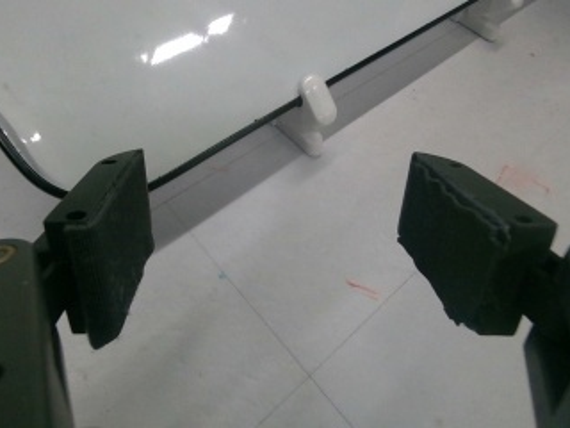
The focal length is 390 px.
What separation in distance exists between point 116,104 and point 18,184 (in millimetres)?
72

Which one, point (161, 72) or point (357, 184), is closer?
point (161, 72)

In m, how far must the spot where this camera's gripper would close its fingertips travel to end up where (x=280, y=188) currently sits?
0.074

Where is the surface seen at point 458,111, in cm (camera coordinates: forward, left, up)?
(22.9, -9.9, 5.9)

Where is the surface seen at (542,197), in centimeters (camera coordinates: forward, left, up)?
(20.6, -12.9, 0.9)

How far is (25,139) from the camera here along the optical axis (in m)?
0.113

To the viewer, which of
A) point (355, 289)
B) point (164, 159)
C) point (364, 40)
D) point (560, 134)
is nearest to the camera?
point (164, 159)

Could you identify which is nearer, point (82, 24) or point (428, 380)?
point (82, 24)

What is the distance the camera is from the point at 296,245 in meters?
0.168

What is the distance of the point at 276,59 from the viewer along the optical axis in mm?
161

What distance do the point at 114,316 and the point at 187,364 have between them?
62 mm

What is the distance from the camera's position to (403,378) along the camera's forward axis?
5.77 inches

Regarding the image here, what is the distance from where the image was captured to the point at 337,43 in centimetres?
17.9

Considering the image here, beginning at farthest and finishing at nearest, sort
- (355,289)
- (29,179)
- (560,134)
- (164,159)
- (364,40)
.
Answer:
1. (560,134)
2. (364,40)
3. (355,289)
4. (164,159)
5. (29,179)

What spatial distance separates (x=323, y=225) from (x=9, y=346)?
0.444 ft

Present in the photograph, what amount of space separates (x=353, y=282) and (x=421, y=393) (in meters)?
0.046

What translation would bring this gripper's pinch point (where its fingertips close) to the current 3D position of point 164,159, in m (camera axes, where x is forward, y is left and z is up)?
(0.030, 0.039, 0.015)

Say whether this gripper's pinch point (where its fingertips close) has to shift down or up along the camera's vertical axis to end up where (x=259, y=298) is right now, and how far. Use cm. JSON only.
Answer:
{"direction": "down", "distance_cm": 3.8}

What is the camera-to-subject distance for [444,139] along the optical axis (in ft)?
0.707

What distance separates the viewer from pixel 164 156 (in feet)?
0.451

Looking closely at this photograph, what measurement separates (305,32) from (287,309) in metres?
0.117

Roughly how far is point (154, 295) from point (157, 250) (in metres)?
0.019

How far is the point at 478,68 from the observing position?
253 millimetres

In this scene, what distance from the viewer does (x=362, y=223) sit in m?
0.179

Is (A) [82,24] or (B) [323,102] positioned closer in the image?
(A) [82,24]

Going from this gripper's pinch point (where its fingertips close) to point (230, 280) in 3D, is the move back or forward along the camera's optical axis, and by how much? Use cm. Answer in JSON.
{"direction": "forward", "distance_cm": 4.6}

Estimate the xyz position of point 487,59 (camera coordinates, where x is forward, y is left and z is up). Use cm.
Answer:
(25.9, -13.0, 9.9)
